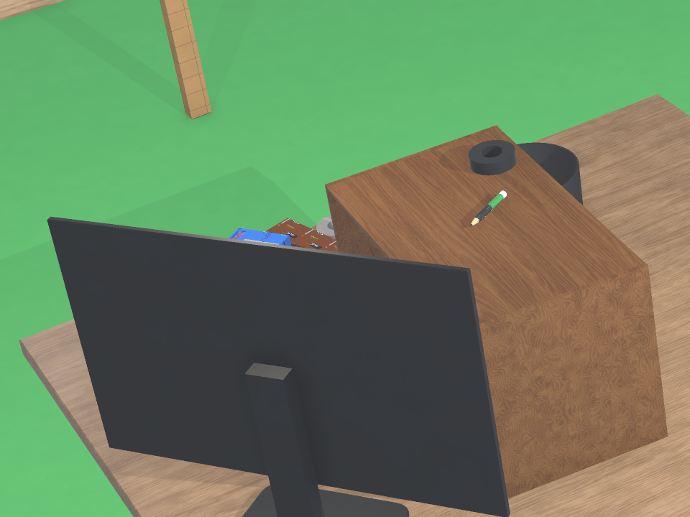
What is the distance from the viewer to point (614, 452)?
3.060 meters

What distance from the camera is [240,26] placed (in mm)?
6259

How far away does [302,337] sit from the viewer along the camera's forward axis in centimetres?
282.9

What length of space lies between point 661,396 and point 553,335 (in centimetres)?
20.7

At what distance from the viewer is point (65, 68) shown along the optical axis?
6.217 meters

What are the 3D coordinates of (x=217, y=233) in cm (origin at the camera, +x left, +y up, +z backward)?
(29.5, 5.9, -533.9)

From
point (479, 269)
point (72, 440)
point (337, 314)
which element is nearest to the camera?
point (337, 314)

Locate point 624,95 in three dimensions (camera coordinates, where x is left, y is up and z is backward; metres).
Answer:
(-0.673, 0.393, -5.571)

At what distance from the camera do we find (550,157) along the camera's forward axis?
11.877 feet

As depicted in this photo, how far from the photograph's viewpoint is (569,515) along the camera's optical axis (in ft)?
9.766

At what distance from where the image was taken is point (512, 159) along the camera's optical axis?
3.203 m

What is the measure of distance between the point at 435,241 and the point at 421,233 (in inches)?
1.21

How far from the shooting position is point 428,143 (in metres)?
5.530

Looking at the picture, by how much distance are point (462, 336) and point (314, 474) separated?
0.350 meters

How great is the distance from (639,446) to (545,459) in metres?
0.139

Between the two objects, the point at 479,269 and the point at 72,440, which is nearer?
the point at 479,269

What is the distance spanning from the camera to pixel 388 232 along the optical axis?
311.7 centimetres

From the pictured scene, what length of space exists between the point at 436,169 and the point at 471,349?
576 millimetres

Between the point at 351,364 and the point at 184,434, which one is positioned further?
the point at 184,434

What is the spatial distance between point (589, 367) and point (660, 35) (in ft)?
9.679

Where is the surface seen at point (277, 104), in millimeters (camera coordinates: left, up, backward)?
(172, 389, -5834)

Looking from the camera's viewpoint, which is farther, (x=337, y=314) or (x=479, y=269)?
(x=479, y=269)

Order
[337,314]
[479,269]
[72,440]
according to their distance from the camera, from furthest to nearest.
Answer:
1. [72,440]
2. [479,269]
3. [337,314]
